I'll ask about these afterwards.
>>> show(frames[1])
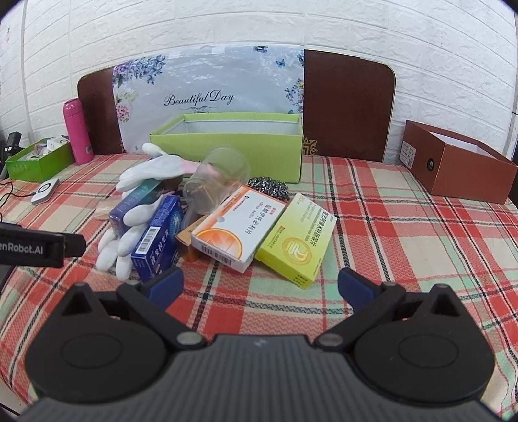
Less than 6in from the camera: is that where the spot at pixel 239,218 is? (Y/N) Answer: N.
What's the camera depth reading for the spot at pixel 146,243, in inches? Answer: 8.6
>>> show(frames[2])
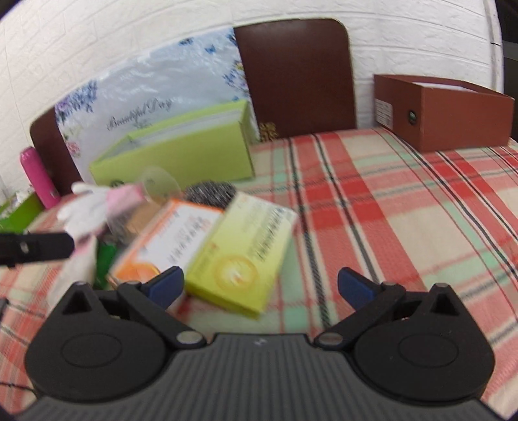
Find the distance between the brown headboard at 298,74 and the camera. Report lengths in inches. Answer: 15.9
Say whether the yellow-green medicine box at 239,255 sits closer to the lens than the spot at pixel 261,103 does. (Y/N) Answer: Y.
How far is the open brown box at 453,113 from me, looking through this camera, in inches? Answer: 10.6
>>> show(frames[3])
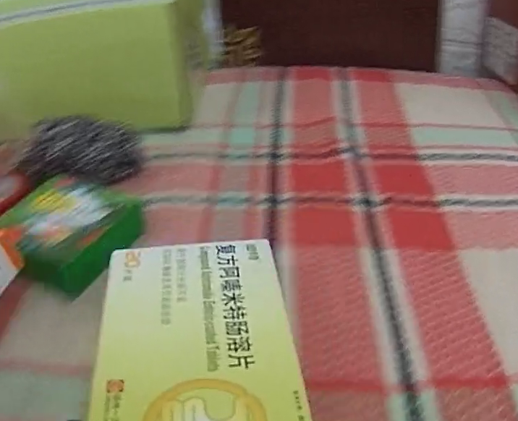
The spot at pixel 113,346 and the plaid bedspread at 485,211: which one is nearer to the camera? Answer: spot at pixel 113,346
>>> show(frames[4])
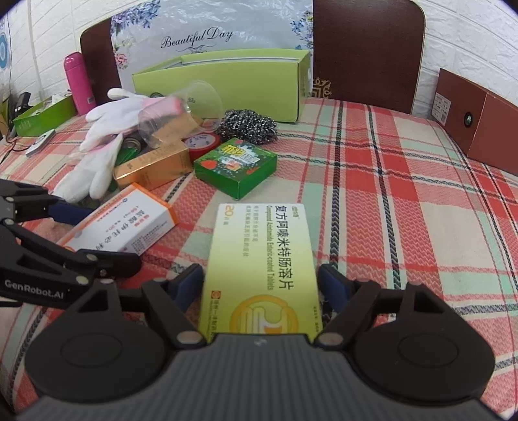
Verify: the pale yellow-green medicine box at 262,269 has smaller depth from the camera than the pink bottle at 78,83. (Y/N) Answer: Y.
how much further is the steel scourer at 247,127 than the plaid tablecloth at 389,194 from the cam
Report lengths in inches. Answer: 1.9
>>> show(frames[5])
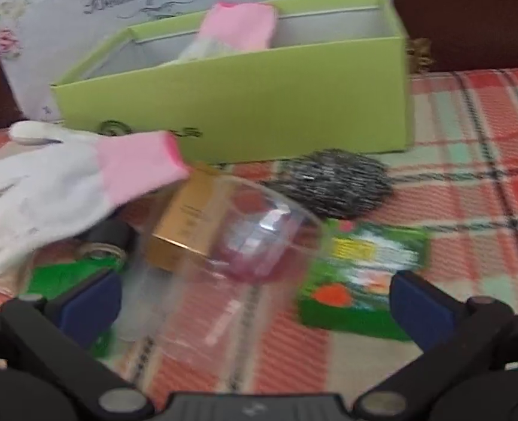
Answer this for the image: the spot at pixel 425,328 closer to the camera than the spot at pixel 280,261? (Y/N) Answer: Y.
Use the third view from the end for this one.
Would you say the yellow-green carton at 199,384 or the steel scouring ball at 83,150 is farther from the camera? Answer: steel scouring ball
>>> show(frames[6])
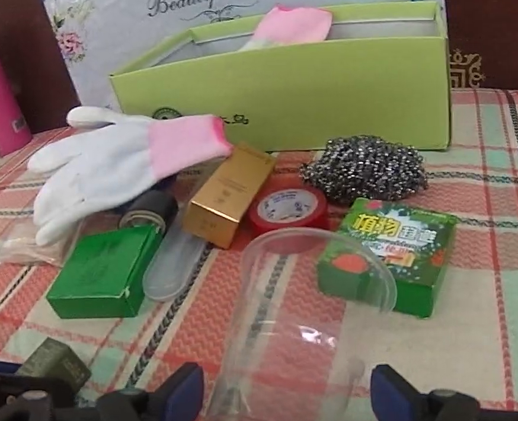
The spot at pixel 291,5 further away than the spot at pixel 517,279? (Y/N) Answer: Y.
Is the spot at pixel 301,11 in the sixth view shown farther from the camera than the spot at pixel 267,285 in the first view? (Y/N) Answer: Y.
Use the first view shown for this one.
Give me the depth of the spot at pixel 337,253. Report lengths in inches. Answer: 11.4
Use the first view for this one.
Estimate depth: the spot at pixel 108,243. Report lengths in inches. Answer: 10.6
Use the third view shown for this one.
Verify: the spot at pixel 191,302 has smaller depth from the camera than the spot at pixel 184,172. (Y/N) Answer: Y.
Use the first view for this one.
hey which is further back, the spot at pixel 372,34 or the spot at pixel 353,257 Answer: spot at pixel 372,34
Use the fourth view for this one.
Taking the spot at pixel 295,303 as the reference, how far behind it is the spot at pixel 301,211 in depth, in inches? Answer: 1.9
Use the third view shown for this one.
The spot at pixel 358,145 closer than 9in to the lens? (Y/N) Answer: N.
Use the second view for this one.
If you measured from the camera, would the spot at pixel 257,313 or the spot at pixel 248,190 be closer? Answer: spot at pixel 257,313
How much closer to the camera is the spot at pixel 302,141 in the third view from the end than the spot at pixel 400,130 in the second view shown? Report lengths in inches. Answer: 2.9
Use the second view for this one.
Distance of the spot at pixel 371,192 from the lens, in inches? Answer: 10.9
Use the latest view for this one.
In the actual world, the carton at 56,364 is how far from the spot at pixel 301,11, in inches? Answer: 15.2
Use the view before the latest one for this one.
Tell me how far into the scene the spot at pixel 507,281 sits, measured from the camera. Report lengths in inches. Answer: 8.3
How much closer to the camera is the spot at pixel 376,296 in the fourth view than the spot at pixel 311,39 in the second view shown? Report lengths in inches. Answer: 11.2
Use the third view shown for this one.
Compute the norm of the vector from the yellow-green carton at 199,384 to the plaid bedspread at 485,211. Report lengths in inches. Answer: 8.2
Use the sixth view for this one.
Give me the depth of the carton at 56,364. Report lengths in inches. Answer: 7.5
